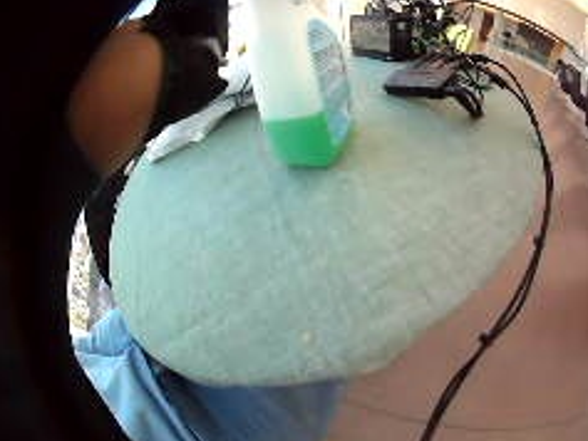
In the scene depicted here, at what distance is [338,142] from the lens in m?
0.164

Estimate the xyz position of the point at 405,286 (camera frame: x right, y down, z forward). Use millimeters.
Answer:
(60, 37, 96)

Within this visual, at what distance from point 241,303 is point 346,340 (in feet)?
0.233

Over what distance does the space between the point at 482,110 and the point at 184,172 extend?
39.2cm

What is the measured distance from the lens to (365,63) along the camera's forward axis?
313 millimetres

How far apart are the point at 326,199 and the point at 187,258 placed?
0.134m

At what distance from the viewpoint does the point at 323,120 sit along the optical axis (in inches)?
5.60

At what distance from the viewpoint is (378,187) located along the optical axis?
0.454 ft

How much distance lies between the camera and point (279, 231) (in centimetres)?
14.8

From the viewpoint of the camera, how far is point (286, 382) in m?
0.091

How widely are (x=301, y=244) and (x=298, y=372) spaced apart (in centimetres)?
8.0

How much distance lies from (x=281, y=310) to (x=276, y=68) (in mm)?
161

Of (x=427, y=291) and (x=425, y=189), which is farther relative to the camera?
(x=425, y=189)

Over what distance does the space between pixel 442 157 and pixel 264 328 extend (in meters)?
0.189

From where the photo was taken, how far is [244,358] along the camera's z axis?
10.7cm

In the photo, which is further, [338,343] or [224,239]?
[224,239]

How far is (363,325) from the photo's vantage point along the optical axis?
0.308 feet

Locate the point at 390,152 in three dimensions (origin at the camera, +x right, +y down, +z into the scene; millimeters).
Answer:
(79, -60, 153)

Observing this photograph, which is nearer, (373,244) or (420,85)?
(373,244)

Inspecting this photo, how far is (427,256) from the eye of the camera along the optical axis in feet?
0.326

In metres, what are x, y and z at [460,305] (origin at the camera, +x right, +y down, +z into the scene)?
(0.089, 0.048, 0.079)
